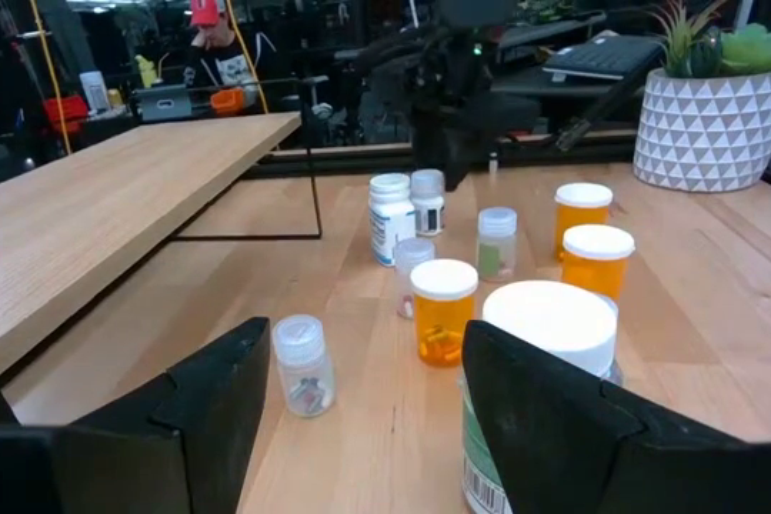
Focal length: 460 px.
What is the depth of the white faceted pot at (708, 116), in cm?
53.0
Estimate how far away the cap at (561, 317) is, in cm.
17.7
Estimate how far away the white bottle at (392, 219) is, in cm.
46.5
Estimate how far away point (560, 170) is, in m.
0.683
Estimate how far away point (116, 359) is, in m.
0.393
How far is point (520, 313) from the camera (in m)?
0.187
